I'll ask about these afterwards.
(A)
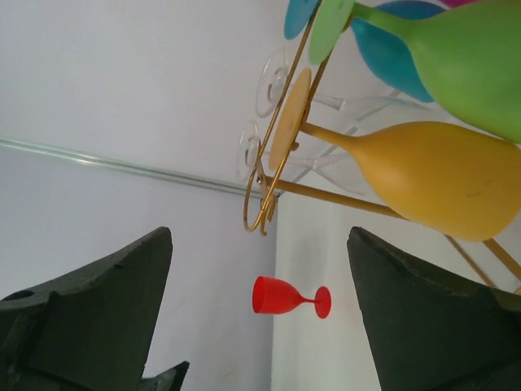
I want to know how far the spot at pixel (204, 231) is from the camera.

109.0 cm

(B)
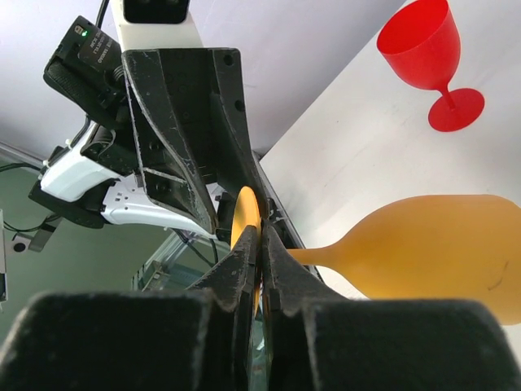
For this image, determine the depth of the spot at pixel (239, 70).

22.2 cm

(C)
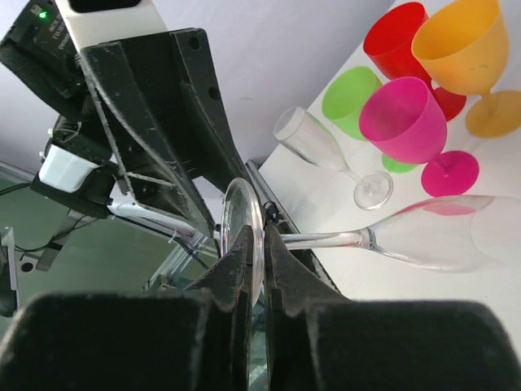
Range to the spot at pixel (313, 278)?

8.6 cm

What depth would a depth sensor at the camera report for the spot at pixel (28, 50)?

21.8 cm

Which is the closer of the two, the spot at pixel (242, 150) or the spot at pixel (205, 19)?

the spot at pixel (205, 19)

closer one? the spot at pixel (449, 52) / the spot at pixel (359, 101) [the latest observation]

the spot at pixel (449, 52)

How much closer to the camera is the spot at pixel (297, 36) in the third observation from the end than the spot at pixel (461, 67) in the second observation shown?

22.9 cm

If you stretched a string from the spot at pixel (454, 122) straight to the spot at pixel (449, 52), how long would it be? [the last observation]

12.0 cm

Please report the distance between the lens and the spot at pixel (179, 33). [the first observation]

57.7 cm

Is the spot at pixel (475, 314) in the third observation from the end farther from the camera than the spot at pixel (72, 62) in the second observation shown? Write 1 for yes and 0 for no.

0

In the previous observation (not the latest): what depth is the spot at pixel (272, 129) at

82.2 cm

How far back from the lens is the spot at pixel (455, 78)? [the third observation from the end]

19.6 cm

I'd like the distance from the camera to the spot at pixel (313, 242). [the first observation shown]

85.6 cm

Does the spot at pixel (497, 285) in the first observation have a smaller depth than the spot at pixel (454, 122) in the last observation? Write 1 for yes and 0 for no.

1

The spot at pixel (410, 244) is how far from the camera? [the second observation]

17.2 cm

